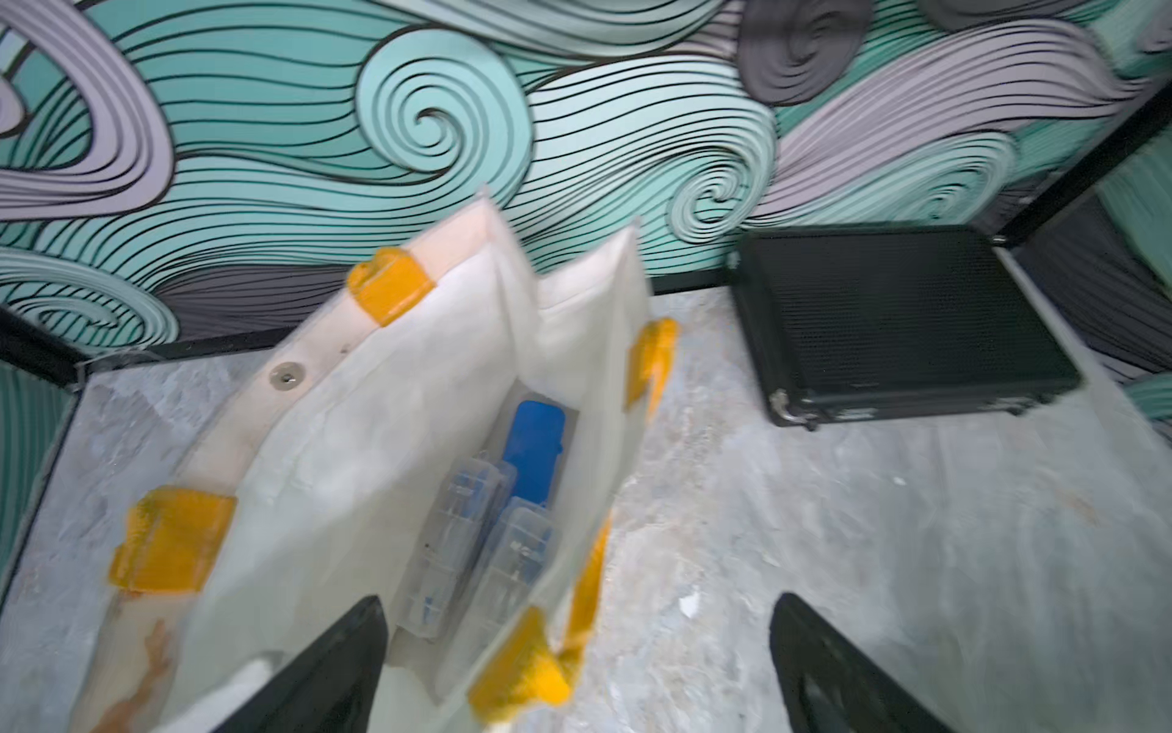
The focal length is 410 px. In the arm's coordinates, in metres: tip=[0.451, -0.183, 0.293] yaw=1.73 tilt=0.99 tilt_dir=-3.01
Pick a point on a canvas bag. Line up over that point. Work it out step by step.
Canvas bag: at (336, 441)
Where the gripper would land: (568, 620)
Error right in the image ≈ -0.141 m
Error up in the image ≈ 0.087 m
Image right, in the arm's axes = (cos(yaw), sin(yaw)) = (cos(1.73), sin(1.73)) = (-0.159, 0.987)
Image up, in the arm's axes = (-sin(yaw), cos(yaw)) = (-0.987, -0.159)
Move = error right × image right + error up × image up = -0.141 × (-0.159, 0.987) + 0.087 × (-0.987, -0.159) = (-0.063, -0.153) m
New position = tip + move = (0.451, -0.183) + (-0.063, -0.153) = (0.388, -0.336) m
Length of the move = √((-0.063)² + (-0.153)²) = 0.165 m
Lined up already (within 0.02 m)? 0.165 ≥ 0.02, so no
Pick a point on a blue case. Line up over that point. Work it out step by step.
Blue case: at (539, 423)
Where the gripper would land: (568, 620)
Error right in the image ≈ -0.029 m
Error up in the image ≈ 0.153 m
Image right, in the arm's axes = (cos(yaw), sin(yaw)) = (cos(1.73), sin(1.73)) = (-0.159, 0.987)
Image up, in the arm's axes = (-sin(yaw), cos(yaw)) = (-0.987, -0.159)
Move = error right × image right + error up × image up = -0.029 × (-0.159, 0.987) + 0.153 × (-0.987, -0.159) = (-0.146, -0.053) m
New position = tip + move = (0.451, -0.183) + (-0.146, -0.053) = (0.305, -0.236) m
Length of the move = √((-0.146)² + (-0.053)²) = 0.155 m
Lined up already (within 0.02 m)? 0.155 ≥ 0.02, so no
